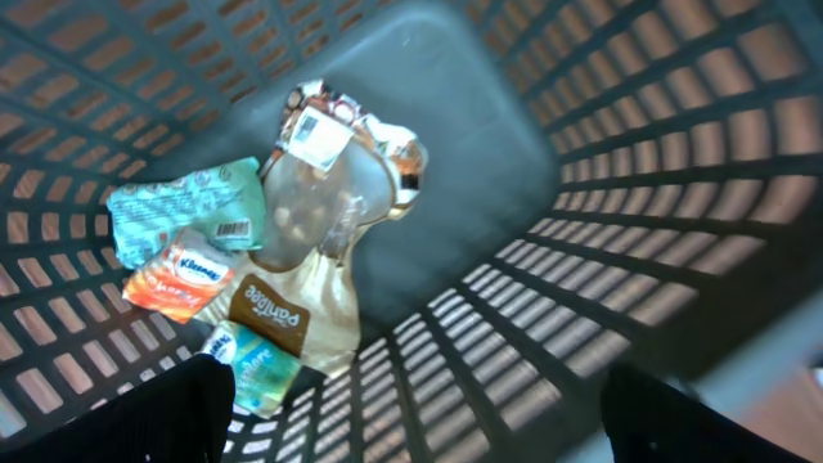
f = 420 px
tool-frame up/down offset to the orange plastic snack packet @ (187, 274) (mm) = 91 down
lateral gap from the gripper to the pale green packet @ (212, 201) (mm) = 162 left
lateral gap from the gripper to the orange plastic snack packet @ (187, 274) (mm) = 167 left
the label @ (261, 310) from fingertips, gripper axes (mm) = 122 left; 132 down; 203 forward
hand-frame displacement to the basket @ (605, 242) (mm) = 119 right; 47 down; 159 forward
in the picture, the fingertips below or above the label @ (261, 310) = below
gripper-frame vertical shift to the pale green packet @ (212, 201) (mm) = 52 down
